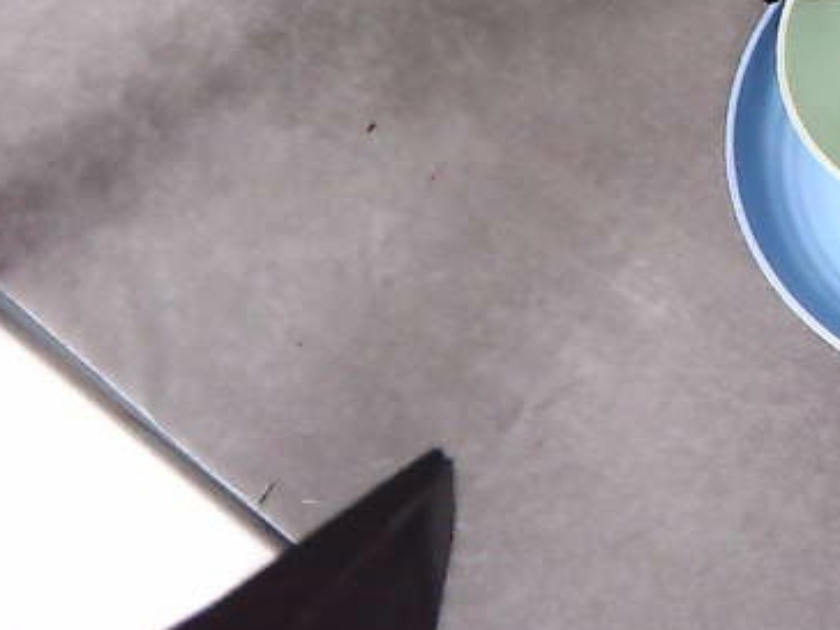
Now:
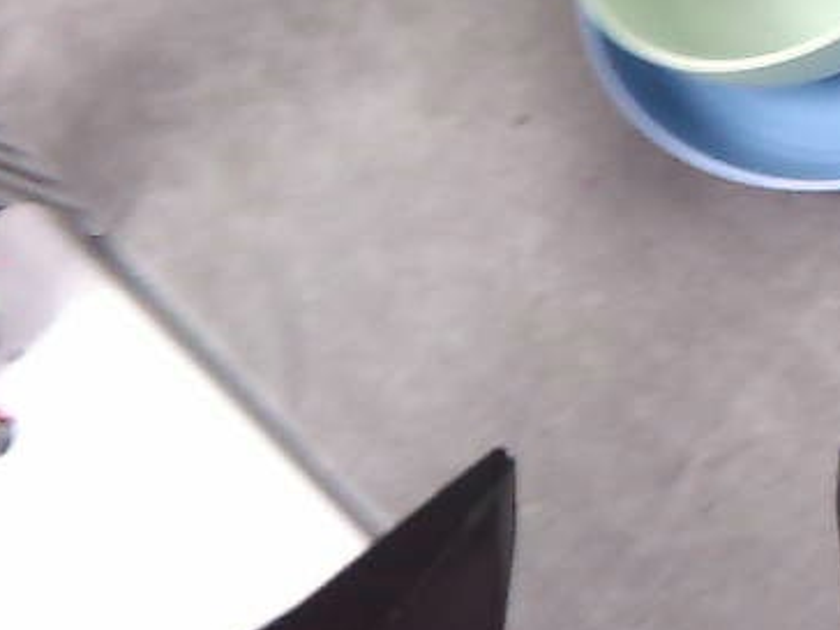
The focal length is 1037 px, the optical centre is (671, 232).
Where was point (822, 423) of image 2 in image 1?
[635, 361]
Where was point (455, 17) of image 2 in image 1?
[307, 43]
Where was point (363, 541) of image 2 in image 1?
[225, 508]
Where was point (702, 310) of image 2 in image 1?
[533, 279]
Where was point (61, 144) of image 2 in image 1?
out of view
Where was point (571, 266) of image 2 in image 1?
[416, 251]
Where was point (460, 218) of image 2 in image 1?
[314, 216]
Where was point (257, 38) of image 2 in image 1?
[116, 68]
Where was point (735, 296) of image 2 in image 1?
[560, 265]
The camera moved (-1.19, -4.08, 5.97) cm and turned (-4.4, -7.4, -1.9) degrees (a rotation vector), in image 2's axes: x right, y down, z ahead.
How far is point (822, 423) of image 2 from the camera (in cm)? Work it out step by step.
Match in image 1: (635, 361)
Lens distortion: small
Corrected for the turn = (635, 361) rotated by (4.4, 7.4, 1.9) degrees = (766, 282)
Shift in y = 282 - 423 = -141 px
Pixels from centre = 282 - 232 = 50 px
Depth = (focal length * move down - pixels from centre * move ahead) / shift = (1037 * (-4.08) - 50 * 5.97) / (-141) = (-4230.96 - 298.5) / (-141) = -4529.46 / (-141) = 32.1 cm
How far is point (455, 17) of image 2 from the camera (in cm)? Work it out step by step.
Match in image 1: (307, 43)
Lens distortion: small
Corrected for the turn = (307, 43) rotated by (4.4, 7.4, 1.9) degrees = (454, -42)
Shift in y = -42 - 17 = -59 px
Pixels from centre = -42 - 232 = -274 px
Depth = (focal length * move down - pixels from centre * move ahead) / shift = (1037 * (-4.08) - (-274) * 5.97) / (-59) = (-4230.96 - (-1635.78)) / (-59) = -2595.18 / (-59) = 44.0 cm
